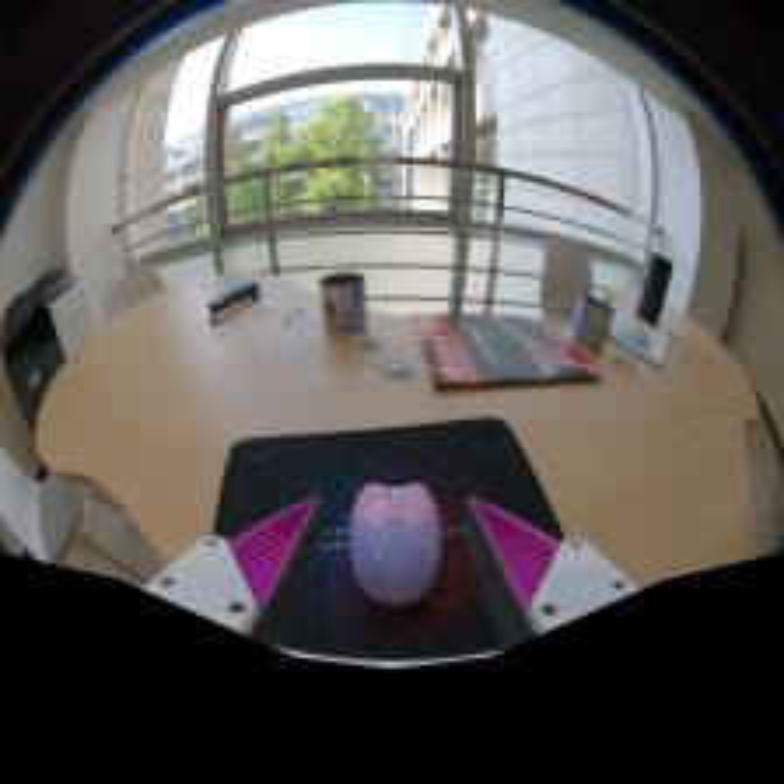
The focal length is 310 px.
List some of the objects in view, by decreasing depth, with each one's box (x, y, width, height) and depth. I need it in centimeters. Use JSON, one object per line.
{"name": "white chair", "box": [539, 238, 53, 88], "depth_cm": 123.6}
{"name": "printed mug", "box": [318, 273, 50, 63], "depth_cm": 44.8}
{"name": "red and gray magazine", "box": [410, 315, 192, 73], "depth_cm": 44.2}
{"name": "printed mug", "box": [570, 294, 46, 56], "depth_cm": 43.1}
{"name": "black mouse pad", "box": [214, 416, 350, 246], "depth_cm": 28.5}
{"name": "pink computer mouse", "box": [350, 483, 91, 123], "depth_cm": 19.5}

